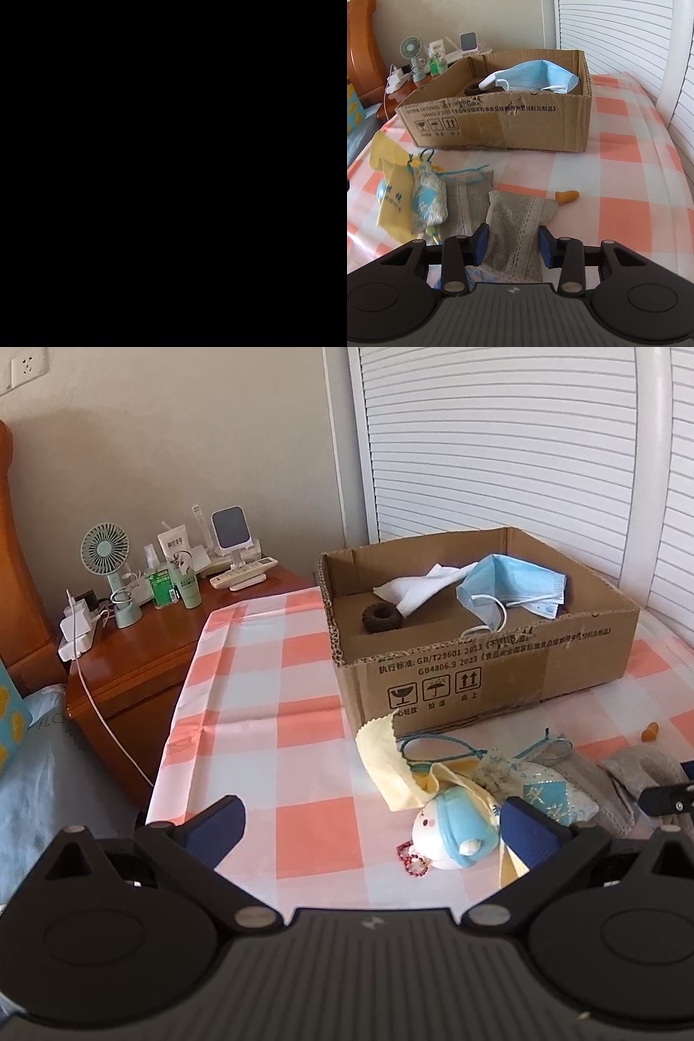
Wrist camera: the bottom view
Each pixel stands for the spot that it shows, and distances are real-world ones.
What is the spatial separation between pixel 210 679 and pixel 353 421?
877 mm

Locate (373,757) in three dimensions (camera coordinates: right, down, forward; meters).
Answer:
(0.015, 0.037, 0.229)

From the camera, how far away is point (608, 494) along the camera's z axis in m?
0.44

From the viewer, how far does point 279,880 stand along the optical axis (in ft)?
0.74

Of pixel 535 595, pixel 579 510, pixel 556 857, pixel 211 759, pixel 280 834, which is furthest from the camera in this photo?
pixel 579 510

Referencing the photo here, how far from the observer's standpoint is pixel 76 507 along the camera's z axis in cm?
68.1

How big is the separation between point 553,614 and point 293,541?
0.83 meters

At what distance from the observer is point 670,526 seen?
0.35 meters

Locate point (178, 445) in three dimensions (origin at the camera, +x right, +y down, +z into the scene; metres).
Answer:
(-0.402, -0.579, 0.738)

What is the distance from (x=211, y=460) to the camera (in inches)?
31.49

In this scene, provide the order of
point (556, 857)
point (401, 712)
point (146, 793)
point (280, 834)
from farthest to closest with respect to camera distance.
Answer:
1. point (146, 793)
2. point (401, 712)
3. point (280, 834)
4. point (556, 857)

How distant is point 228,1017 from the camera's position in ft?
0.12

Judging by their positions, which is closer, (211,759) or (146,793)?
(211,759)

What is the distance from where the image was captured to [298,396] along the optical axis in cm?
80.0

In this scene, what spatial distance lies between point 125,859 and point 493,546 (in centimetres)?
51.2

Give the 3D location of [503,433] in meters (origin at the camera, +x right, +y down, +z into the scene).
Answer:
(0.265, -0.461, 0.546)

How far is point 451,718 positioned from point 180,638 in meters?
0.49

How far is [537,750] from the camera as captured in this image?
0.25 meters

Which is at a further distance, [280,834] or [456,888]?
[280,834]

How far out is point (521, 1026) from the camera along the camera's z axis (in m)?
0.03

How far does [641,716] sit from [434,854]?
23.0 centimetres

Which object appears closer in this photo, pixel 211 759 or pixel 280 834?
pixel 280 834

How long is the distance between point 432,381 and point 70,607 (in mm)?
850
